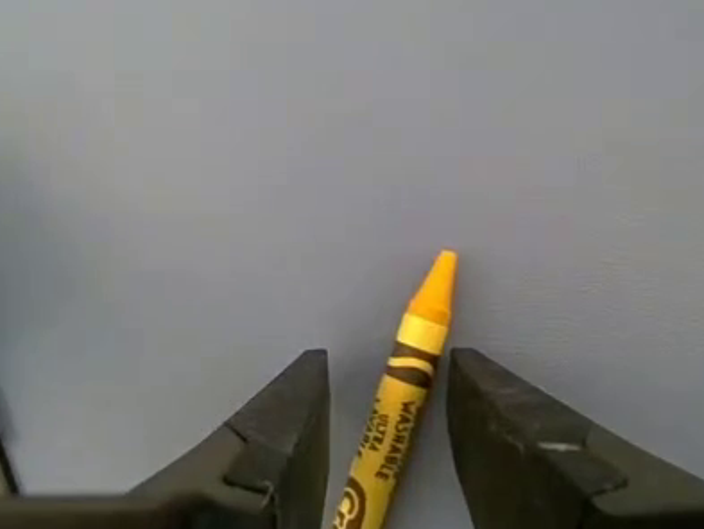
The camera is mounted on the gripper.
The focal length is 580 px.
The TCP reaches the yellow crayon at (402, 395) after a tool-frame translation of 0.000 meters to the right, 0.001 meters down and 0.006 meters back.
